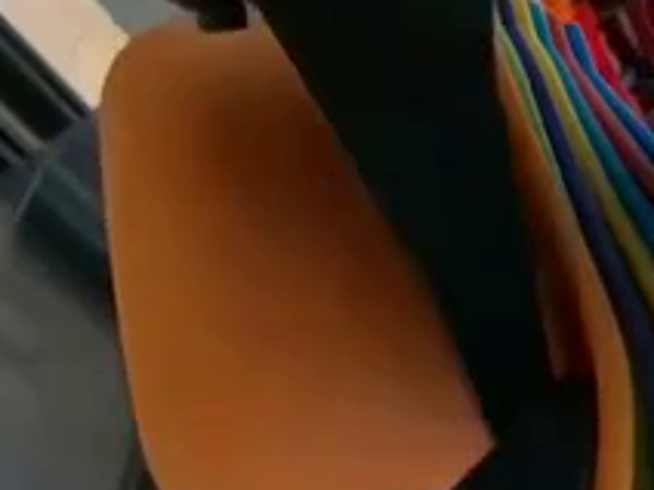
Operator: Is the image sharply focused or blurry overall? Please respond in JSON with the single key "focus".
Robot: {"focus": "blurry"}
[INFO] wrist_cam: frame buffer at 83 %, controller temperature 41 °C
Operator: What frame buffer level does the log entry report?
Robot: 83 %
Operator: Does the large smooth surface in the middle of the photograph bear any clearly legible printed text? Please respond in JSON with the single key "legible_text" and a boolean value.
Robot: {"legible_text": false}
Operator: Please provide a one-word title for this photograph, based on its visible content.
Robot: Colours
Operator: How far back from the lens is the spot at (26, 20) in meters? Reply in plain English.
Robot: The spot at (26, 20) sits 0.537 m from the camera.
